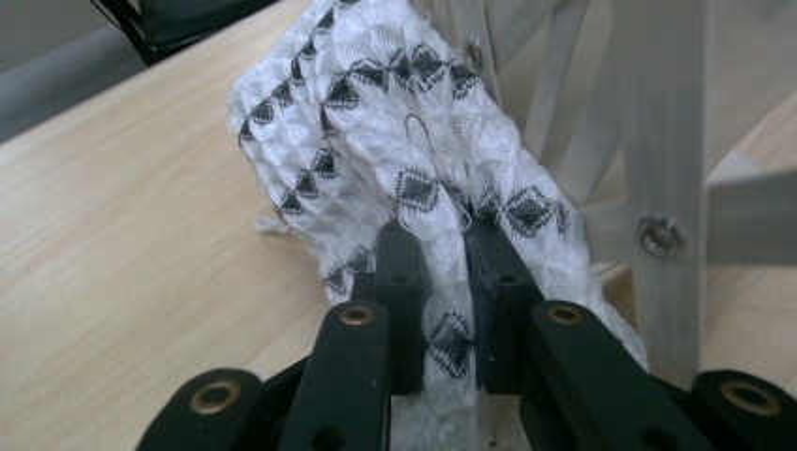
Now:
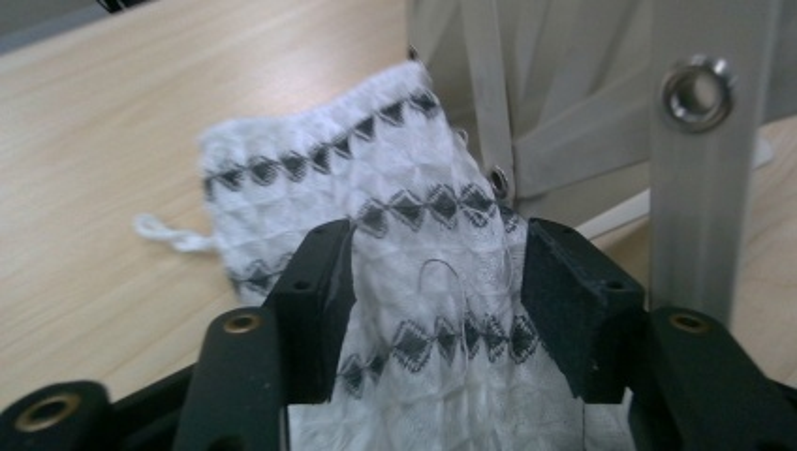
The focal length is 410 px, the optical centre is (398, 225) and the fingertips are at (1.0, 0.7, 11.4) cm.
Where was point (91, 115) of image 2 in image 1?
[141, 172]
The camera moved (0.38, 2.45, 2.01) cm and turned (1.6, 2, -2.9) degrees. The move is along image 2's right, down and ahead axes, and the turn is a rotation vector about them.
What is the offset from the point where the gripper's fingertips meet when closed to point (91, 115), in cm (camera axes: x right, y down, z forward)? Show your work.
Same point in image 1: (141, 172)
Lens distortion: small
Without the rotation = (141, 172) rotated by (-1.6, -2, 2.9) degrees = (124, 169)
Disparity in y = 169 − 115 = 54 px
Pixels from centre = 169 − 225 = -56 px
Depth = (focal length × move down − pixels from centre × move ahead) ÷ disparity = (410 × 2.45 − (-56) × 2.01) ÷ 54 = (1004.5 − (-112.56)) ÷ 54 = 1117.06 ÷ 54 = 20.7 cm
Right of the camera ≈ -15.8 cm
Down from the camera ≈ -5.6 cm
Offset = (right, down, depth) − fingertips = (-15.8, -5.6, 20.7) − (1.0, 0.7, 11.4) = (-16.8, -6.3, 9.3) cm
Between the fingers? no
